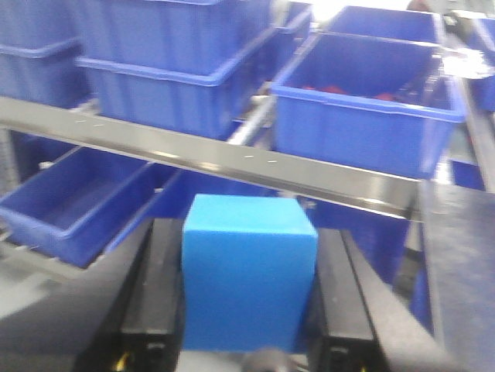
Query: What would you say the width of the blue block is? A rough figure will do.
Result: 34 mm
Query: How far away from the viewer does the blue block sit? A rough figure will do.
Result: 99 mm
